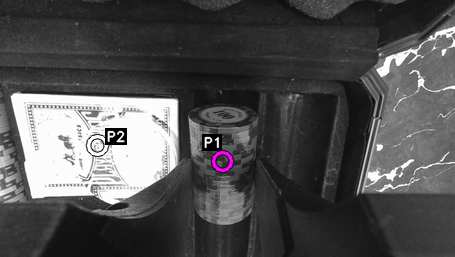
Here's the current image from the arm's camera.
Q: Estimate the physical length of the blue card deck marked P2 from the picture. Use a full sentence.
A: The overall length of the blue card deck marked P2 works out to 9.2cm.
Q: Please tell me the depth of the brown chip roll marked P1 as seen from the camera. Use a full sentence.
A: From where the picture was taken, the brown chip roll marked P1 is about 12.2cm away.
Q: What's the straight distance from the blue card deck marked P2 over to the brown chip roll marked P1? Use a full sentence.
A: The segment joining the blue card deck marked P2 and the brown chip roll marked P1 has a length of 7.8cm.
